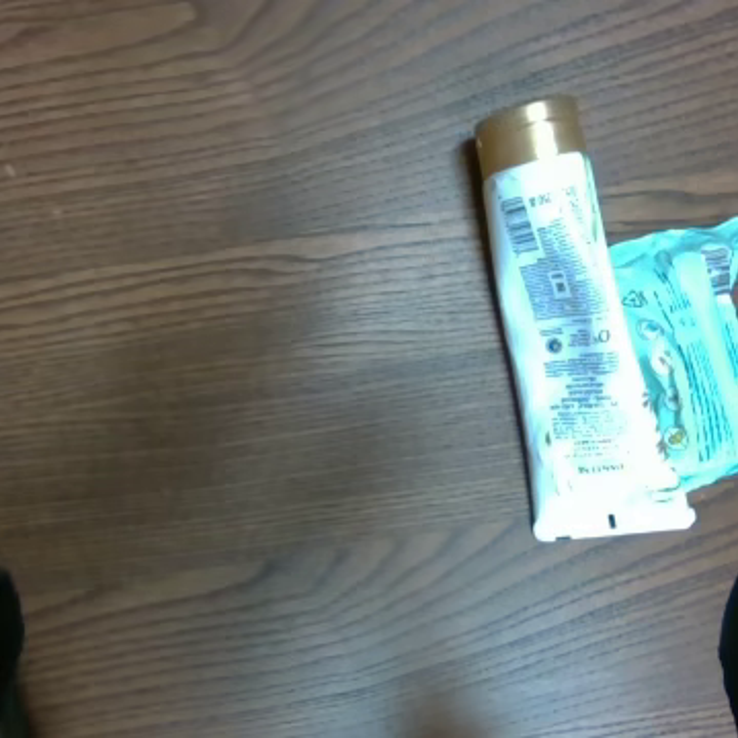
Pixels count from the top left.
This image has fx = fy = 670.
forward reach from the jaw tips to the teal packet at [714, 398] = 21 cm
the gold cap at [527, 132] vertical alignment error from the gripper axis, hand camera = Up: 4 cm
the gold cap at [527, 132] distance from lens = 29 cm
the teal packet at [714, 398] lateral position vs fingertips = Right: 17 cm
